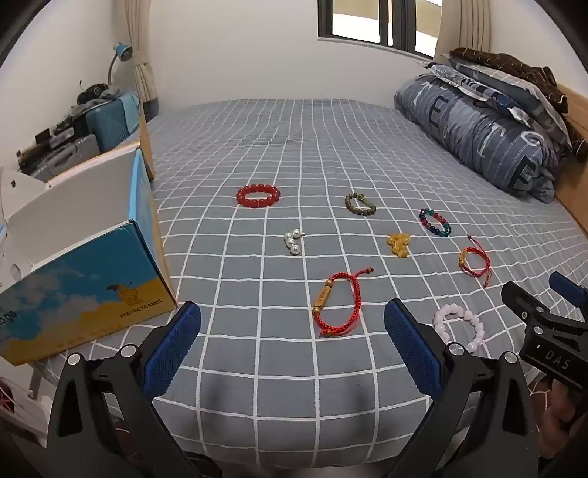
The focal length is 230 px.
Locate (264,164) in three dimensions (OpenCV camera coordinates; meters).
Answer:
(-0.068, -0.175, 0.514)

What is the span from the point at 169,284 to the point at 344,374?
0.197 metres

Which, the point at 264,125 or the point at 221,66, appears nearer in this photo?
the point at 264,125

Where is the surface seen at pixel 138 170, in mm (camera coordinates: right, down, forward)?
(-189, -84, 220)

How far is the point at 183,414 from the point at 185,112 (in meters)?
1.295

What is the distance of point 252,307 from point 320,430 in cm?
13.6

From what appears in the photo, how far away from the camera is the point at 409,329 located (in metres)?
0.082

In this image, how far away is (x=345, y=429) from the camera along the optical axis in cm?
12.8

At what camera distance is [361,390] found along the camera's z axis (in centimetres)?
15.1

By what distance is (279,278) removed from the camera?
25.1 cm

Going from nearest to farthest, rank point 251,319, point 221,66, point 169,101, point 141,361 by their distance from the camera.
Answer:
point 141,361 < point 251,319 < point 221,66 < point 169,101

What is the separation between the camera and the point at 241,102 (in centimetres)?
102.8

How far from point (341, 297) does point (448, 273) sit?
162 millimetres

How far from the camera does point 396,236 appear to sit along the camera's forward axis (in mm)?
303

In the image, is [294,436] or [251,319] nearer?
[294,436]

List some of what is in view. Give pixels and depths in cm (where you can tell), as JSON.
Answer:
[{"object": "desk lamp", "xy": [118, 58]}, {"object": "bed", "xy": [330, 146], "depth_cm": 65.1}, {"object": "window", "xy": [374, 21]}]

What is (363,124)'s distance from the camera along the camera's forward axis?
0.877 meters

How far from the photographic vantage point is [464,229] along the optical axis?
1.080 feet
